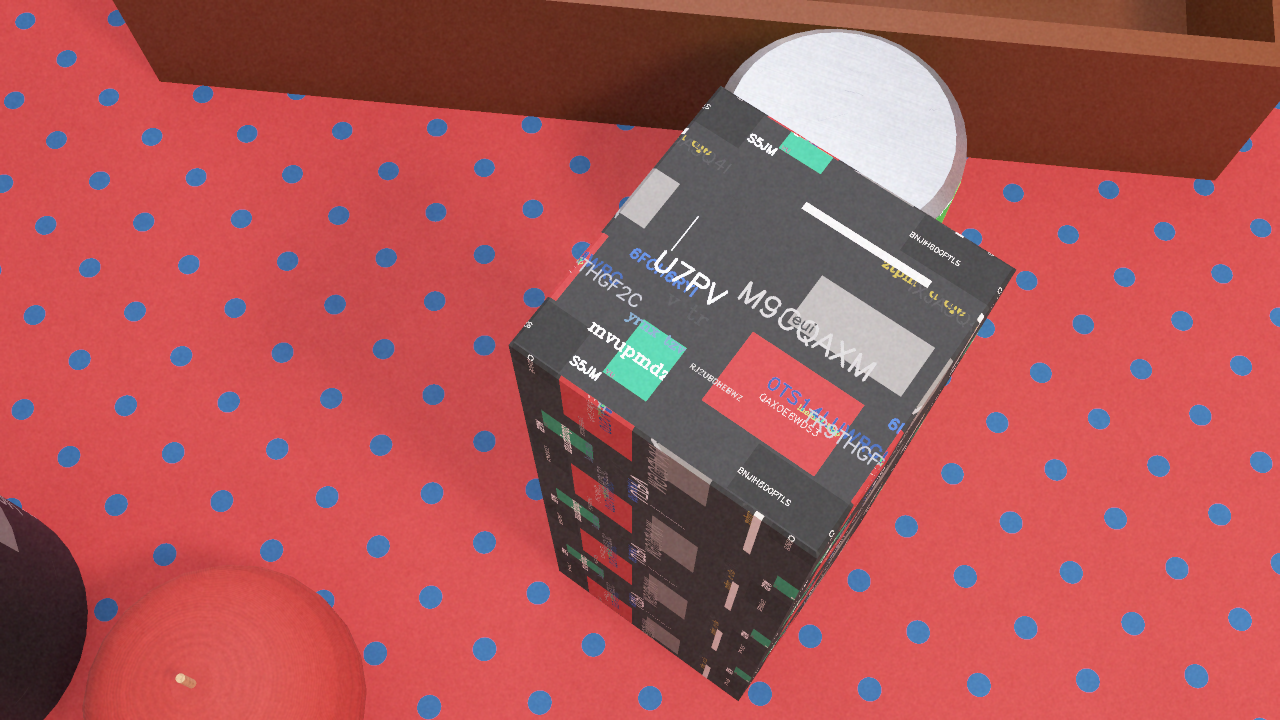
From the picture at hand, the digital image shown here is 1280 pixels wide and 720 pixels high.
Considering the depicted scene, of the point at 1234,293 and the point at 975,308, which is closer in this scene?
the point at 975,308

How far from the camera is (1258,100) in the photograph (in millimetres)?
468

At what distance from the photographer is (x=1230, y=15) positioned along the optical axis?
1.625ft

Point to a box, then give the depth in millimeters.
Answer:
(738, 381), 270 millimeters

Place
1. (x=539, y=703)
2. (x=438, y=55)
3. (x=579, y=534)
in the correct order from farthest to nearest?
(x=438, y=55)
(x=539, y=703)
(x=579, y=534)

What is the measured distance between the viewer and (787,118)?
1.318ft

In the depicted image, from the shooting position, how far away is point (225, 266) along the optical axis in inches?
19.88

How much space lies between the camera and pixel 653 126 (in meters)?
0.53

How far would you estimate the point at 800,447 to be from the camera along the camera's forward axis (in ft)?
0.87

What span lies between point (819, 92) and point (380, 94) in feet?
0.63

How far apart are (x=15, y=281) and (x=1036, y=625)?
0.38 metres

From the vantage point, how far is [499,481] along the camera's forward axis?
18.76 inches

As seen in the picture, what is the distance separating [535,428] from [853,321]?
0.08 metres

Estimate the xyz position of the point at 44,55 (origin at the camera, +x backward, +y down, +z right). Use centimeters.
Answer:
(-53.6, -11.7, -22.9)

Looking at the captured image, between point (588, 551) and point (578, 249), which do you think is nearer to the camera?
point (588, 551)

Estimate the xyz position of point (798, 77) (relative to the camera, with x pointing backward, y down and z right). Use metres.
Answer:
(-0.407, -0.082, 0.046)

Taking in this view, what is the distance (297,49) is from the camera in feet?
1.64

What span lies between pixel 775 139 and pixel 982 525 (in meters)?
0.23
